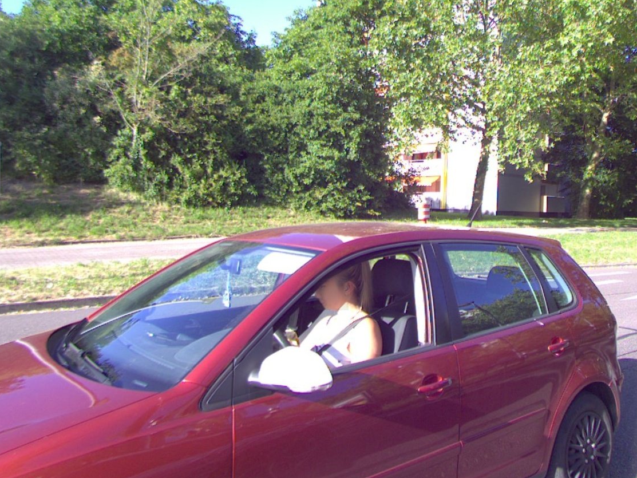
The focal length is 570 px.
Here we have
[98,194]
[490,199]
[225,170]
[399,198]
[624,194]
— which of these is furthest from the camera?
[490,199]

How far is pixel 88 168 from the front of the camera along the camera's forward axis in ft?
66.0

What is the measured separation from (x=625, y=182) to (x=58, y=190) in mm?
34471

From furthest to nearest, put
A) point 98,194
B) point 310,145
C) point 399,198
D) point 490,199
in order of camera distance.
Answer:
point 490,199, point 399,198, point 310,145, point 98,194

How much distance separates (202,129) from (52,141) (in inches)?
193

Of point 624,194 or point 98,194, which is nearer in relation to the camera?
point 98,194

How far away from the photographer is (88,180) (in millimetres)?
20234

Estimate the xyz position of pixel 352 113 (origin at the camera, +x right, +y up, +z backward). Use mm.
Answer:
(1371, 4882, -22625)

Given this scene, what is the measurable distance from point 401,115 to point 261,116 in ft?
17.8

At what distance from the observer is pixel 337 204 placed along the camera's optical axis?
22.2 m

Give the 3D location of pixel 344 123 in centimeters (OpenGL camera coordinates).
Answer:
(107, 450, -2278)

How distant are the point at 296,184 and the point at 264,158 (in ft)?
5.02

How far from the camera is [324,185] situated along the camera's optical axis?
884 inches

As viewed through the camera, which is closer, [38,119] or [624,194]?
[38,119]

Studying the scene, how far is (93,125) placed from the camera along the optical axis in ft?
66.7

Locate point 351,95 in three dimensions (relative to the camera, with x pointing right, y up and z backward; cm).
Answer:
(138, 564, -2293)

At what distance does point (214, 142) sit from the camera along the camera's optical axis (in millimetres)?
21289

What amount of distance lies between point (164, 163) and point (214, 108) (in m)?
2.89

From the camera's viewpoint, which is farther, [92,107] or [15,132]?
[92,107]

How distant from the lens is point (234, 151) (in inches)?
882

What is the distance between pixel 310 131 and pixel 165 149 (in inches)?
214

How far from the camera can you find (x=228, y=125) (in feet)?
71.8

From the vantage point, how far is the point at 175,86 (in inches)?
743
